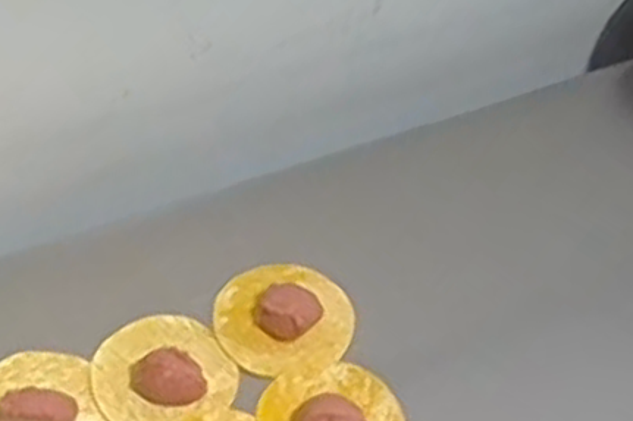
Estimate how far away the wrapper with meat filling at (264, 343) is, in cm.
61.9
